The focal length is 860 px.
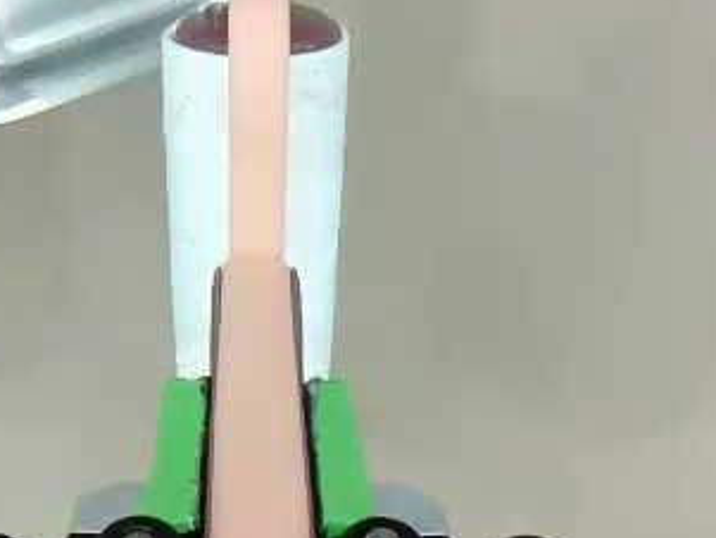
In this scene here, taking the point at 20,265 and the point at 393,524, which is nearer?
the point at 393,524

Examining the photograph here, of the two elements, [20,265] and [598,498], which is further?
[598,498]

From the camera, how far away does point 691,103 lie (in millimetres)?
395

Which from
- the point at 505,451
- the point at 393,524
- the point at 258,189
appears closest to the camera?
the point at 393,524

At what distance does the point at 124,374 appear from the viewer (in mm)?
404

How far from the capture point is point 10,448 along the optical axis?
1.354ft

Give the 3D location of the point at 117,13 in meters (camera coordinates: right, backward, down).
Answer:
(-0.096, -0.328, -0.103)

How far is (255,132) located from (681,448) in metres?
0.42

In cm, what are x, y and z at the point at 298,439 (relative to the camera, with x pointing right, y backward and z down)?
(-0.8, -12.5, 2.5)

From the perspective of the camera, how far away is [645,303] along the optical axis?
44.0cm

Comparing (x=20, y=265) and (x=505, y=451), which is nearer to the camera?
(x=20, y=265)

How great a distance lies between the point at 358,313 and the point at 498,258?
0.237ft

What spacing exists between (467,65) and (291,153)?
205 millimetres

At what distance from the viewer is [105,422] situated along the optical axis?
41.5cm

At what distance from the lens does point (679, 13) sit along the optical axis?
37.4 cm

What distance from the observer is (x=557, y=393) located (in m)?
0.46

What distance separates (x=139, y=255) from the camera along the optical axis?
379mm

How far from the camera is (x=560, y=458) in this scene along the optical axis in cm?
47.6

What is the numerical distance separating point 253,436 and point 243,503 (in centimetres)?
1.3

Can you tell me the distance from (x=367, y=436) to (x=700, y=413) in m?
0.20

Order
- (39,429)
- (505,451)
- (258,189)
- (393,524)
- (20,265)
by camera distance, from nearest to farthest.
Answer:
(393,524), (258,189), (20,265), (39,429), (505,451)

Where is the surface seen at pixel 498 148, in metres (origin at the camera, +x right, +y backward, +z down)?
(0.064, -0.388, -0.054)

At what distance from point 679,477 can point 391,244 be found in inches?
10.04
